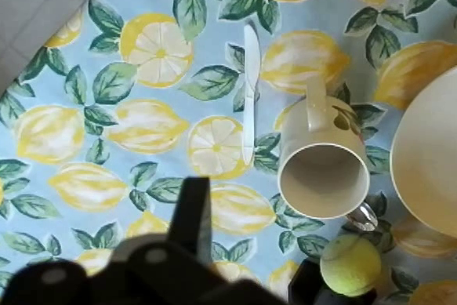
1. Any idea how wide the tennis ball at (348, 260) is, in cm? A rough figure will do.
6 cm
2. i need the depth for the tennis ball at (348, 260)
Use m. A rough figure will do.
0.61 m
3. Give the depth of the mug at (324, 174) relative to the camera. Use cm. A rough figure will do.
58 cm
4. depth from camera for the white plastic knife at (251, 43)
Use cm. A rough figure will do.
56 cm
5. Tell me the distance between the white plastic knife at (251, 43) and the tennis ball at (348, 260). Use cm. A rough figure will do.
25 cm
